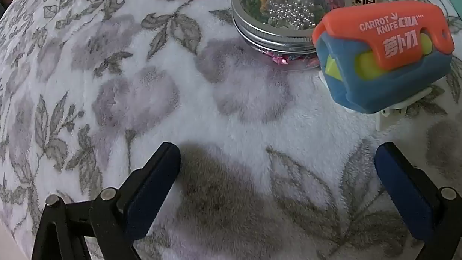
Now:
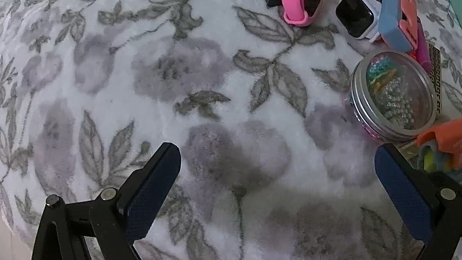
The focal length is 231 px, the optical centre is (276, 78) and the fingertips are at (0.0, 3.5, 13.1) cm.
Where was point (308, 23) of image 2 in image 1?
out of view
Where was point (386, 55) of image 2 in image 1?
out of view
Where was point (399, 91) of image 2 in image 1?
out of view
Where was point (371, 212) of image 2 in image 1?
[282, 156]
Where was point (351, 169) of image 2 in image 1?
[249, 101]
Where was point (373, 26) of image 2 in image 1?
out of view
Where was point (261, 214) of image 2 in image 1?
[147, 157]
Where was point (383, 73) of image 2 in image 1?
out of view
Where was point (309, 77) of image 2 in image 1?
[206, 19]
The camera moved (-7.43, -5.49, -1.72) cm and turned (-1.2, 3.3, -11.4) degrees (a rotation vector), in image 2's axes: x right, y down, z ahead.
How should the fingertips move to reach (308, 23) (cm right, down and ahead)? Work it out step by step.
Match in image 1: out of view, so can't triangulate
Estimated depth: about 18.3 cm
Right of the camera: about 2.6 cm
Down from the camera: about -4.5 cm
Offset = (right, down, depth) - fingertips = (2.6, -4.5, 18.3) - (0.0, 3.5, 13.1) = (2.6, -8.0, 5.2) cm
Between the fingers? no
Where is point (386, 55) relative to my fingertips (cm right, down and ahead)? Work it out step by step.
Match in image 1: out of view, so can't triangulate
Estimated depth: about 15.3 cm
Right of the camera: about 8.0 cm
Down from the camera: about -1.7 cm
Offset = (right, down, depth) - fingertips = (8.0, -1.7, 15.3) - (0.0, 3.5, 13.1) = (8.0, -5.2, 2.2) cm
Between the fingers? no
